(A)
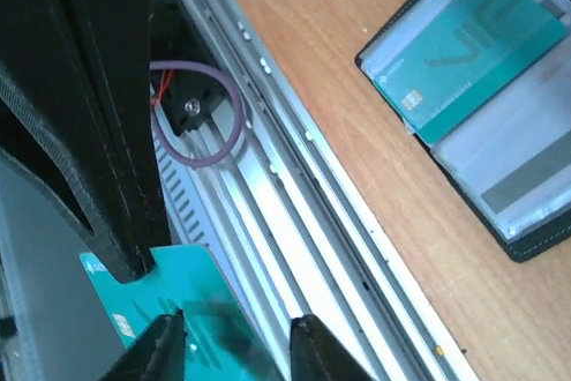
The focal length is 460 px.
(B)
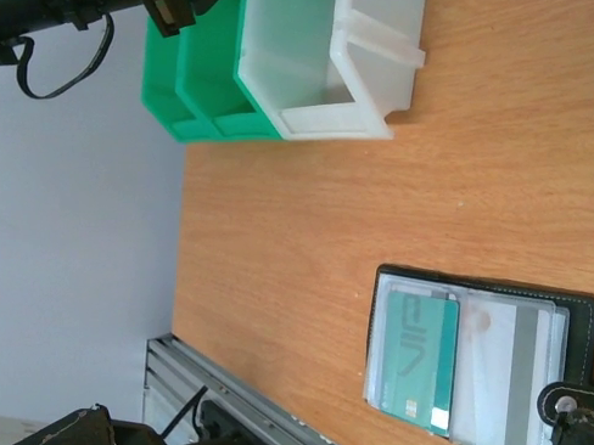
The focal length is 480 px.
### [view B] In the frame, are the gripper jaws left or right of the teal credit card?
Left

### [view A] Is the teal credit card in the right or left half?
Right

